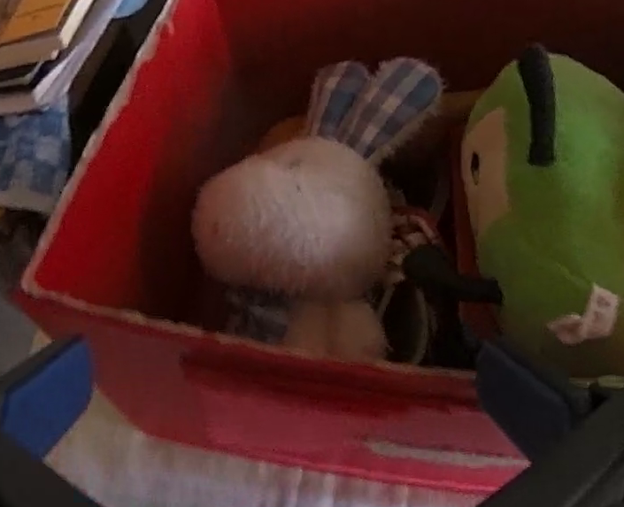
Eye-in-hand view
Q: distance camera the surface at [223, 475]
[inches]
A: Roughly 11.0 inches.
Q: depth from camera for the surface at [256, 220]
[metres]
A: It's 0.234 metres away.
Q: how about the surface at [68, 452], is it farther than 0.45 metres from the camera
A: No.
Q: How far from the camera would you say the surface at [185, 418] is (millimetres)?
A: Roughly 250 millimetres from the viewpoint.
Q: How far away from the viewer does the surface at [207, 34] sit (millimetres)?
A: I'd say 301 millimetres.
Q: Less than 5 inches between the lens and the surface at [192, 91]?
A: No.
